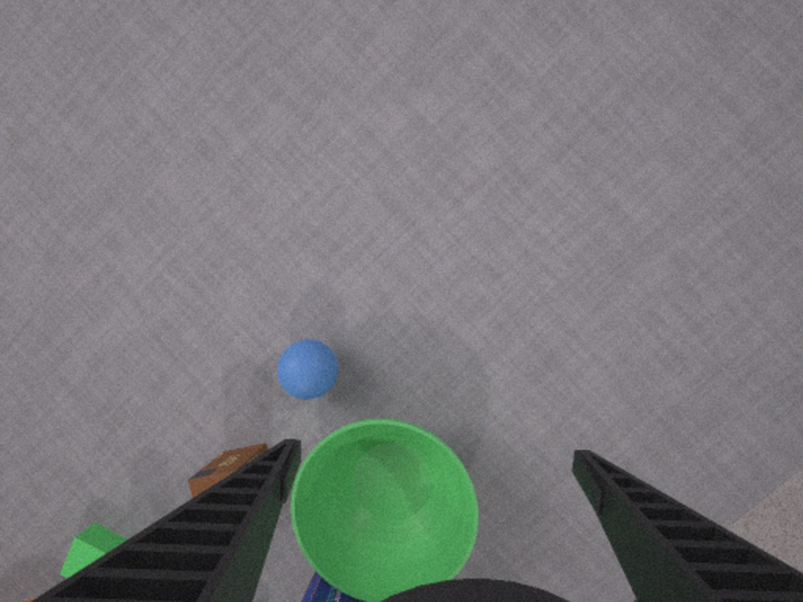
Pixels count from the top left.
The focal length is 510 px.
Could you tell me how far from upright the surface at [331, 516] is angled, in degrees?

37

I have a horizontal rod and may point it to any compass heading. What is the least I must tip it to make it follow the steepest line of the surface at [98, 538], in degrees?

89

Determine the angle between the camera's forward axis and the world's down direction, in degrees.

7

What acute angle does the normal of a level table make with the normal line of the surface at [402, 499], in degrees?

0

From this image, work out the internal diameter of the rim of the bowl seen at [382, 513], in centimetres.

11.9

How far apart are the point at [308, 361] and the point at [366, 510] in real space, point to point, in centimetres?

12.9

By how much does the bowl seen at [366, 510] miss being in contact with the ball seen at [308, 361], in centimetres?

2.8

